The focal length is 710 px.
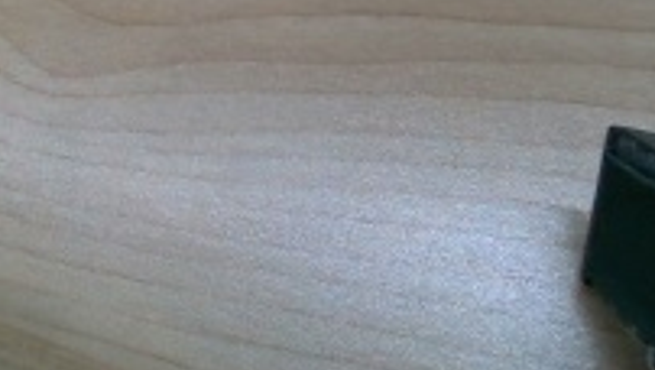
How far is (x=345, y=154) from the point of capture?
0.405 ft

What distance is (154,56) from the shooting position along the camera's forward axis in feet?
0.446

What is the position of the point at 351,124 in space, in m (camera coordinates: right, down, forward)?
(0.004, -0.011, 0.125)

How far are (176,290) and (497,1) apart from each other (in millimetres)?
77

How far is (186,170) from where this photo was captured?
126mm

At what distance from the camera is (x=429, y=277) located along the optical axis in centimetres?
11.4

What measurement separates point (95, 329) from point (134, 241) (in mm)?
16

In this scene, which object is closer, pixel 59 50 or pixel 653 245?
pixel 653 245

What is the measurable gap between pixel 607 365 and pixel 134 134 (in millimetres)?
85

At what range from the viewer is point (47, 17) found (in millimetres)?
143

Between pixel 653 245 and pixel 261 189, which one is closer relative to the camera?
pixel 653 245

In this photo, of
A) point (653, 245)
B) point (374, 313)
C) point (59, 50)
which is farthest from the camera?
point (59, 50)

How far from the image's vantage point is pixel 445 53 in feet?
0.422

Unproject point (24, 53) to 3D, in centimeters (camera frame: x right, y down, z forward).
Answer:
(-6.4, -2.8, 14.1)

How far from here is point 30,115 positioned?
134 millimetres

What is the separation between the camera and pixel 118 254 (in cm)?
12.1

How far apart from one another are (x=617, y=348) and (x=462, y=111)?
0.138ft

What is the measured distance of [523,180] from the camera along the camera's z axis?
0.118 meters

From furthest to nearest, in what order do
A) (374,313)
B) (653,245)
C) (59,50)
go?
(59,50) > (374,313) > (653,245)

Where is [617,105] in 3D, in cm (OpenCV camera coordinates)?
(4.6, -1.3, 12.1)

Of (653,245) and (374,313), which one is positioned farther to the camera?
(374,313)

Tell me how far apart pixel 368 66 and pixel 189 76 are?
0.034 metres

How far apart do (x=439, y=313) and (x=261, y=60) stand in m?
0.056
